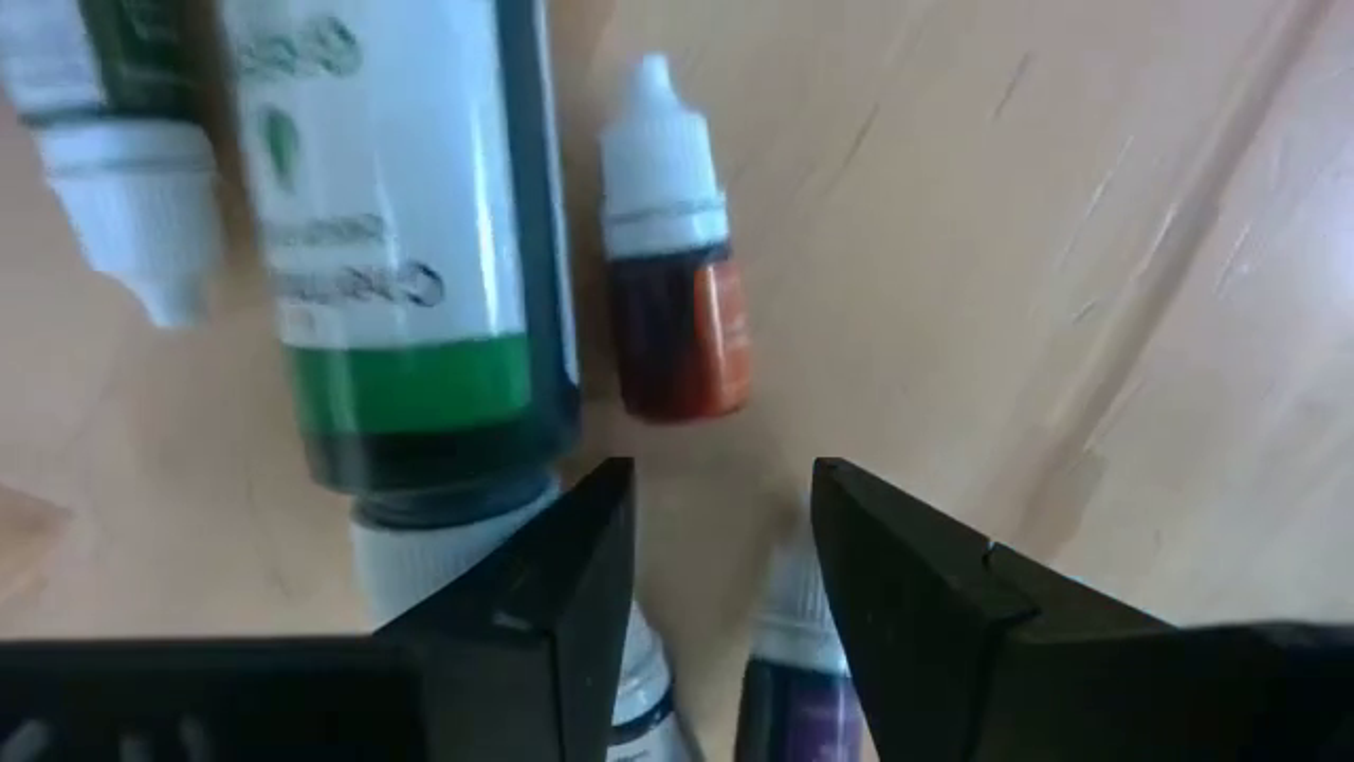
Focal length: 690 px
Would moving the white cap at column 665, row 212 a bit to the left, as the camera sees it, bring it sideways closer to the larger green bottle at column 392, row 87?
yes
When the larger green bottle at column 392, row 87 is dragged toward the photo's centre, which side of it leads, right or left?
right
